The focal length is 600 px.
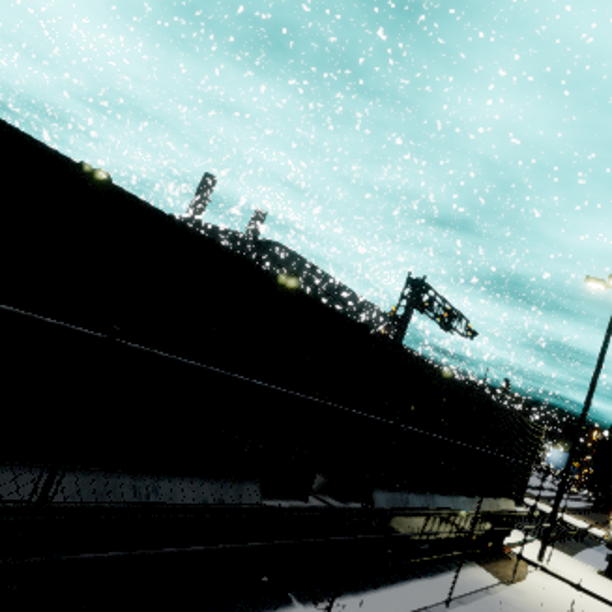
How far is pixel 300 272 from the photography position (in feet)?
252

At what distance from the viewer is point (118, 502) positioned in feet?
18.8

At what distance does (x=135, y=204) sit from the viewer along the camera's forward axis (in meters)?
5.21

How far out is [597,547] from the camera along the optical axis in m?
34.0

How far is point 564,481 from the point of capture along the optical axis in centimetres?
2106

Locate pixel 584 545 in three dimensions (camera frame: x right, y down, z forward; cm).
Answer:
(1427, 1212, 3223)

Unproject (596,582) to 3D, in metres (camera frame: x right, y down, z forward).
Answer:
(9.70, 9.16, 21.16)

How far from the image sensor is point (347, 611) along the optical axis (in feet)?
32.2

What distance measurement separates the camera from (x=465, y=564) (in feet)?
52.2

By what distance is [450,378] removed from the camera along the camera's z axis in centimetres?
1231

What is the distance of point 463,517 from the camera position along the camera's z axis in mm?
14805

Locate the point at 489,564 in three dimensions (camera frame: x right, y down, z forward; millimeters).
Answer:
(5015, 6999, 17252)
